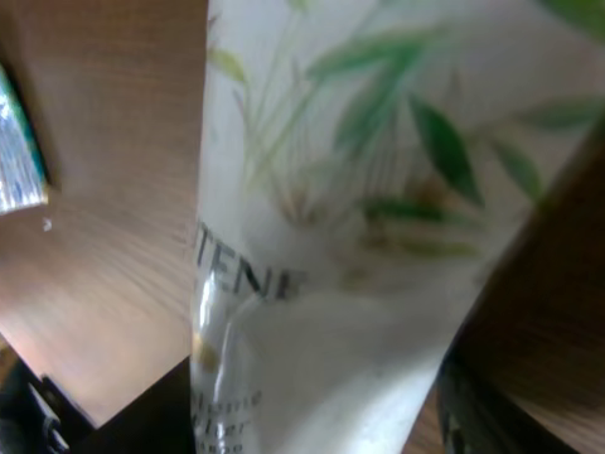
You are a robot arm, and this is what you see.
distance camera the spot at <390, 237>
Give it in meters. 0.073 m.
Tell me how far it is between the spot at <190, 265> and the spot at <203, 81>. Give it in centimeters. 7.5 cm.
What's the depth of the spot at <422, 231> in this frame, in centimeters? 7.3 cm.
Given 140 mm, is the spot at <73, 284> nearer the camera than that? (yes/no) No.
